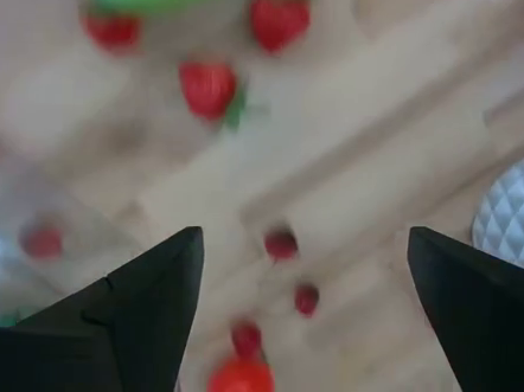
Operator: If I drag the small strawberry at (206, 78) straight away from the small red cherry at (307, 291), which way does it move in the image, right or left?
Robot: left
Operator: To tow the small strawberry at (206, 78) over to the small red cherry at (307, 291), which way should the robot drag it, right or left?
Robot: right
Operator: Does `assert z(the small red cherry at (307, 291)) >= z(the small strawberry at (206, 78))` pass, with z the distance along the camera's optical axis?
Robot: yes
